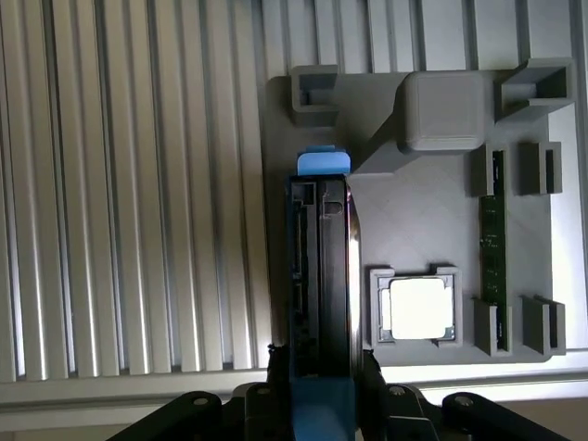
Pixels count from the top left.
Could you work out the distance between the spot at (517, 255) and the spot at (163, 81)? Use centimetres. 28.9 centimetres
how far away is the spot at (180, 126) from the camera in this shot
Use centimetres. 27.0 centimetres
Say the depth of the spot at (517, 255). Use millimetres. 262 millimetres
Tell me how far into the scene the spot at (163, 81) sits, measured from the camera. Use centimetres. 27.0 centimetres
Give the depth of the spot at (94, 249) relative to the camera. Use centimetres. 27.3 centimetres
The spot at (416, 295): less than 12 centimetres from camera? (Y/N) N
